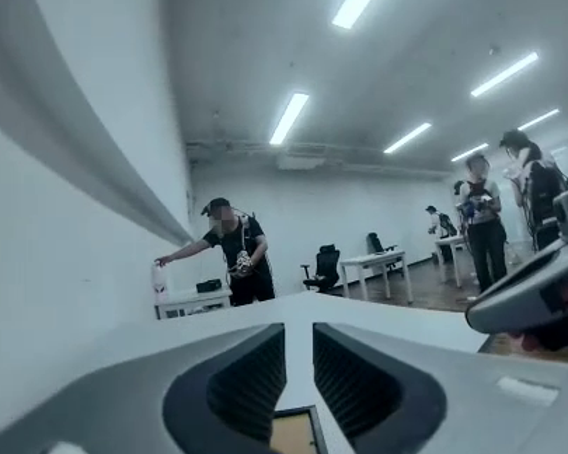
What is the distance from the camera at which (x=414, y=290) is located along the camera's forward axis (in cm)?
302.7

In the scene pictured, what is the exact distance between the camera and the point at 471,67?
2.21 meters

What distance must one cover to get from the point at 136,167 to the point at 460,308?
121.83 inches

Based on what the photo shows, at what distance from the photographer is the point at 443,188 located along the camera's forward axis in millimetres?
6369

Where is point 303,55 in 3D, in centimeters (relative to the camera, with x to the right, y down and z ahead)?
(21.9, -211.2, 215.4)

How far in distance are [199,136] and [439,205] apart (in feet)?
23.86

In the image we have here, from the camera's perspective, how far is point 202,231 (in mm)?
3749

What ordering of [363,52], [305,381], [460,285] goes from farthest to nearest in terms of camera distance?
[460,285] > [363,52] > [305,381]

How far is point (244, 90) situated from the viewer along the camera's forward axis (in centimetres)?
260.3

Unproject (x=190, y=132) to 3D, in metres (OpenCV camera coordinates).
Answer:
(-1.523, -1.507, 3.095)

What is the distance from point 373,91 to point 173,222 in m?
3.48

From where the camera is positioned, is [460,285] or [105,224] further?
[460,285]

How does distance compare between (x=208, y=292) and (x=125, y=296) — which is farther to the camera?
(x=208, y=292)

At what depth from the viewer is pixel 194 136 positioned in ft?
10.55

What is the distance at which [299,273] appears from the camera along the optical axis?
4188 millimetres

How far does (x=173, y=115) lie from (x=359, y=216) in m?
4.35

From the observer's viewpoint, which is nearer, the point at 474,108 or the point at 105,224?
the point at 105,224

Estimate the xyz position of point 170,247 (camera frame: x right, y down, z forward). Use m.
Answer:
(-1.254, 0.231, 2.207)

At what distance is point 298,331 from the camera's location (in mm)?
614

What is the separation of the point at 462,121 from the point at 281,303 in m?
5.95

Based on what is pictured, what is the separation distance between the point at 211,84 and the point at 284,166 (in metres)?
2.23

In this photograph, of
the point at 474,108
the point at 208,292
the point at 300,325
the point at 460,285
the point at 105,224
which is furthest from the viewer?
the point at 474,108

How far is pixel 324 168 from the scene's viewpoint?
191.64 inches
